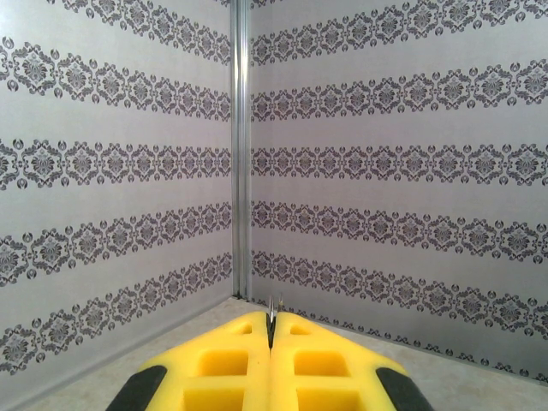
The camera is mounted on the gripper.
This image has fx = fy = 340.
what is distance of point [161, 345] to the camera
Measure in inches. No need to be exact. Answer in JSON.
Answer:
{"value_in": 25}
Need the closer of point [31, 133] and point [218, 51] to the camera. Answer in JSON.
Answer:
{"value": "point [31, 133]"}
I want to know how far point [477, 16] is from the camera. Measure in inches. No need to be exact. Answer in JSON.
Answer:
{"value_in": 23}
